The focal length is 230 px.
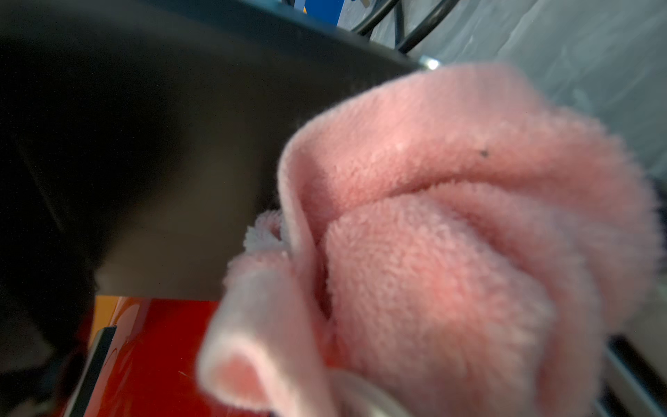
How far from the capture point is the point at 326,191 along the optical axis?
6.3 cm

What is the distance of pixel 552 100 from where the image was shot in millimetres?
90

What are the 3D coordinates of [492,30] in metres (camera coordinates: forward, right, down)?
(0.118, 0.084, -0.081)

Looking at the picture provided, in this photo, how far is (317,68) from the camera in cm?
6.1

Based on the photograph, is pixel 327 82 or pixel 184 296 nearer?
pixel 327 82

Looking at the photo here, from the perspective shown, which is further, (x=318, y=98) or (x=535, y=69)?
(x=535, y=69)

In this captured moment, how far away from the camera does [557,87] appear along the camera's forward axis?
0.089 m

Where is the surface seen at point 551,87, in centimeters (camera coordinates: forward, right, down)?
(9.1, 8.8, -4.2)

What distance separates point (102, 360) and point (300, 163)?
235mm

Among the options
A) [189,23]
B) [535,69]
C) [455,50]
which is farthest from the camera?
[455,50]

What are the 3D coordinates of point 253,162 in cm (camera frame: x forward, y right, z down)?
(7.0, -2.2, -1.2)

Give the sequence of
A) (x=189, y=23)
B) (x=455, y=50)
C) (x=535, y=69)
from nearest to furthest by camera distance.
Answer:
(x=189, y=23)
(x=535, y=69)
(x=455, y=50)

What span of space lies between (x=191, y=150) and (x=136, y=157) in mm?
15

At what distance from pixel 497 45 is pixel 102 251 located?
18.5 centimetres

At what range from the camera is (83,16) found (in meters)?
0.052

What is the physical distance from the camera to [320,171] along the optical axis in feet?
0.204

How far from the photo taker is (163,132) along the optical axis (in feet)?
0.208

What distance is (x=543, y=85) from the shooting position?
0.306 feet

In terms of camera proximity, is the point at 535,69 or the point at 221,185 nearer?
the point at 221,185

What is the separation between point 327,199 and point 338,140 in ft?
0.049

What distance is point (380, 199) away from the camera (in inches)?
2.40

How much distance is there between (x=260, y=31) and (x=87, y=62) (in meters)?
0.041

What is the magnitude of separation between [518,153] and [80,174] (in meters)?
0.116
